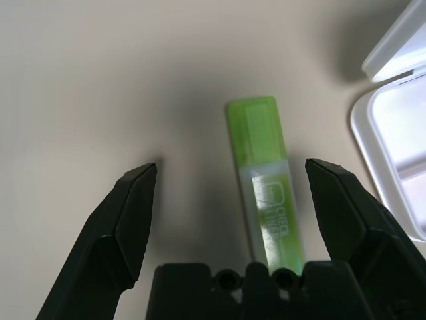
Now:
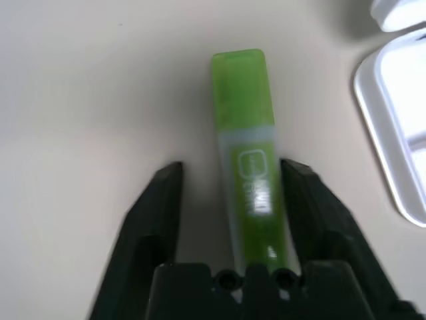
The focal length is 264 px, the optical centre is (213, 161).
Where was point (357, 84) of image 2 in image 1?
[353, 121]
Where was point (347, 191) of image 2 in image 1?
hidden
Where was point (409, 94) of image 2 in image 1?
[396, 130]
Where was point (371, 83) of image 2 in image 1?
[365, 121]
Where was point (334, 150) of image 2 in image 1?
hidden
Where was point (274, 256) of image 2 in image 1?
hidden
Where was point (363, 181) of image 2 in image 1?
hidden
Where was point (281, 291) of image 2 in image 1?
on the gripper
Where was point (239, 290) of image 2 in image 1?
on the gripper
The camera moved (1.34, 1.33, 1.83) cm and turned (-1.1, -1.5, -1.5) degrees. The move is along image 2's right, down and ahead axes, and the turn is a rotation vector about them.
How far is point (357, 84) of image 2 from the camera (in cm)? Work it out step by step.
Same point in image 1: (353, 121)
Lens distortion: small
With the camera's turn undone = (353, 121) rotated by (1.1, 1.5, 1.5) degrees = (364, 119)
Disparity in y = 119 - 84 = 35 px
Pixels from centre = 119 - 161 = -42 px
Depth = (focal length × move down - pixels from centre × move ahead) / disparity = (264 × 1.33 - (-42) × 1.83) / 35 = (351.12 - (-76.86)) / 35 = 427.98 / 35 = 12.2 cm
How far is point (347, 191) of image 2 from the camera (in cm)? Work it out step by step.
Same point in image 1: hidden, so can't triangulate
Depth ≈ 12.5 cm
